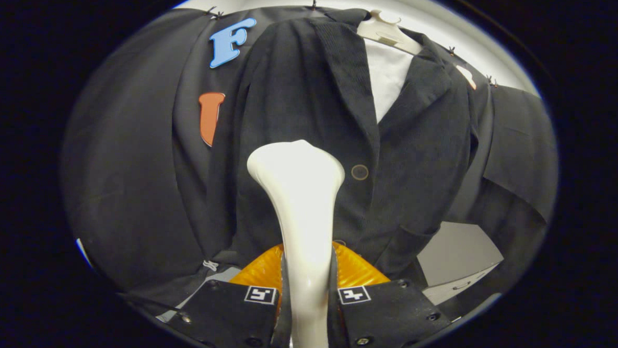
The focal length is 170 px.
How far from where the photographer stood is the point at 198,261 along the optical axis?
0.903m

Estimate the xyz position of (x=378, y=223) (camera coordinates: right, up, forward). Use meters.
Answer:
(0.102, -0.083, 0.223)

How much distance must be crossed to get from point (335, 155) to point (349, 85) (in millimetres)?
98

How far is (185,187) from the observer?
731mm

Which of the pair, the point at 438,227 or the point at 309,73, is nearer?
the point at 309,73

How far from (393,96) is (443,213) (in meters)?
0.234

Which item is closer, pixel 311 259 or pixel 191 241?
pixel 311 259

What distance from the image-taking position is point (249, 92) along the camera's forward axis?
0.610ft

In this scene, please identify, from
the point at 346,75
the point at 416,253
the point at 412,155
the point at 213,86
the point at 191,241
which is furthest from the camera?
the point at 191,241

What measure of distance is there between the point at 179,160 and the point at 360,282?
93.0 cm

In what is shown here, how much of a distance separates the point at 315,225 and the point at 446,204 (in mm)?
250

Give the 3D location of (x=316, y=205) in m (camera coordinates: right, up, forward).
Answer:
(0.006, -0.027, 0.126)

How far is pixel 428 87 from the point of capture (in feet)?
0.516

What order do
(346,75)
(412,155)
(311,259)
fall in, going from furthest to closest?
(412,155)
(346,75)
(311,259)

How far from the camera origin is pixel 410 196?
0.697 feet

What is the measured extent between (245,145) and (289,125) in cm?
6.2

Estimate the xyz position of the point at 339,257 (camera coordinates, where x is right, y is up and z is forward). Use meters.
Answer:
(0.022, -0.070, 0.108)

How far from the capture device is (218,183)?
0.787ft

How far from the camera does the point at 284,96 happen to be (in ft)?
0.597

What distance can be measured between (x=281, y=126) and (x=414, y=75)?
0.200 metres

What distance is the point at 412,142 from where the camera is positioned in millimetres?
190

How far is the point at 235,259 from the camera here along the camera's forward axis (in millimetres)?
1074

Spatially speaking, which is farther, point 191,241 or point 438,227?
point 191,241
